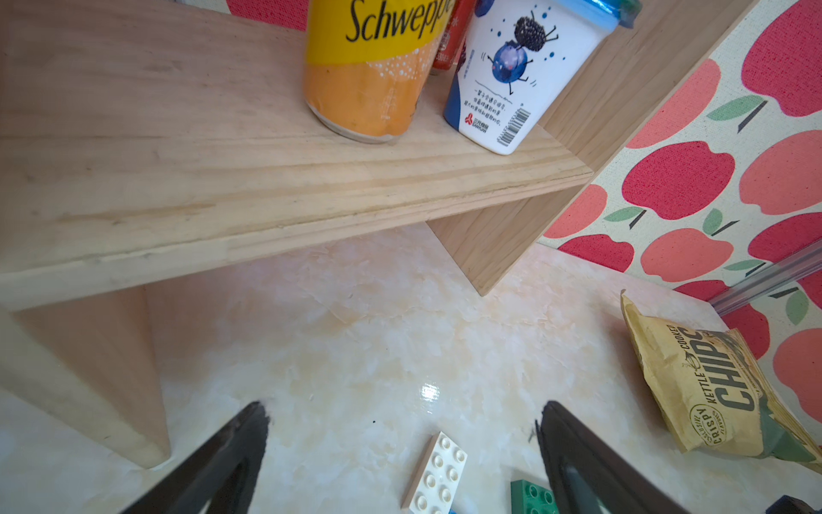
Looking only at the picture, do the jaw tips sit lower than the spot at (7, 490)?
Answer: no
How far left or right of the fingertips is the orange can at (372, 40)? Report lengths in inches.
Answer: 0.6 inches to the left
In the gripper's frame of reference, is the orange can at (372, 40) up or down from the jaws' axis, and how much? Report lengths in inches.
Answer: 4.3 inches up
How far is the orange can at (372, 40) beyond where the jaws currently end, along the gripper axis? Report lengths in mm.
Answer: approx. 86 millimetres
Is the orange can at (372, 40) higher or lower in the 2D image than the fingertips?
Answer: higher
